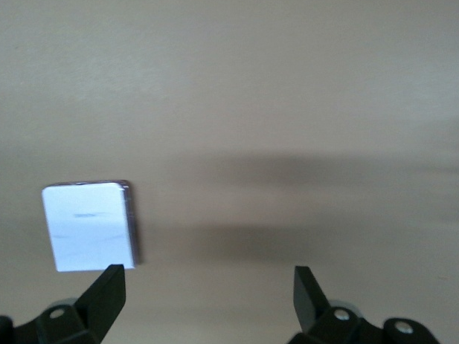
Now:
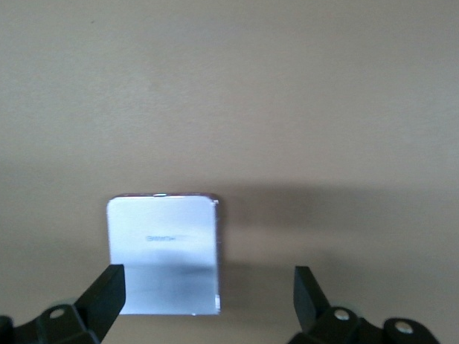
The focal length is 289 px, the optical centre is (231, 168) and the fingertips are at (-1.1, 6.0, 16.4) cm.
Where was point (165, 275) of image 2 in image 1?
[90, 242]
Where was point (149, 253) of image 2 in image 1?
[77, 226]
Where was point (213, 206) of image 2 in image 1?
[122, 190]
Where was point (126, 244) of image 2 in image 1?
[59, 220]
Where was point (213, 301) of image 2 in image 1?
[128, 259]
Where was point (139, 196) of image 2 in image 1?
[66, 185]
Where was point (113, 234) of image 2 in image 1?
[49, 213]
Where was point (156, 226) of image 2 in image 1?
[80, 207]
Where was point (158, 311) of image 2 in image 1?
[89, 268]
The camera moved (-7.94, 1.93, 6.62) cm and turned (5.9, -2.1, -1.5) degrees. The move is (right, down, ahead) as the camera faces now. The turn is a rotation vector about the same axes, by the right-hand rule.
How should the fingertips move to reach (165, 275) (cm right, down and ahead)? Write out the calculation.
Match in image 1: (90, 242)
Lens distortion: small
Without the rotation = (90, 242) rotated by (-5.9, 2.1, 1.5) degrees = (96, 269)
Parallax in x = 96 - 165 = -69 px
Pixels from centre = 96 - 231 = -135 px
Depth = (focal length * move right - pixels from centre * move ahead) / parallax = (289 * (-7.94) - (-135) * 6.62) / (-69) = (-2294.66 - (-893.7)) / (-69) = -1400.96 / (-69) = 20.3 cm
Right of the camera = (x - centre x) * depth / focal length = (165 - 231) * 20.3 / 289 = -4.6 cm
Down from the camera = (y - centre y) * depth / focal length = (275 - 168) * 20.3 / 289 = 7.5 cm
Offset = (right, down, depth) - fingertips = (-4.6, 7.5, 20.3) - (-1.1, 6.0, 16.4) = (-3.5, 1.5, 3.9) cm
Between the fingers? no
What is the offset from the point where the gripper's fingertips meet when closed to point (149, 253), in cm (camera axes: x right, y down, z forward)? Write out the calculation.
Match in image 1: (77, 226)
Lens distortion: small
Without the rotation = (77, 226) rotated by (-5.9, 2.1, 1.5) degrees = (85, 252)
Parallax in x = 85 - 149 = -64 px
Pixels from centre = 85 - 231 = -146 px
Depth = (focal length * move right - pixels from centre * move ahead) / parallax = (289 * (-7.94) - (-146) * 6.62) / (-64) = (-2294.66 - (-966.52)) / (-64) = -1328.14 / (-64) = 20.8 cm
Right of the camera = (x - centre x) * depth / focal length = (149 - 231) * 20.8 / 289 = -5.9 cm
Down from the camera = (y - centre y) * depth / focal length = (253 - 168) * 20.8 / 289 = 6.1 cm
Offset = (right, down, depth) - fingertips = (-5.9, 6.1, 20.8) - (-1.1, 6.0, 16.4) = (-4.8, 0.1, 4.4) cm
Between the fingers? no
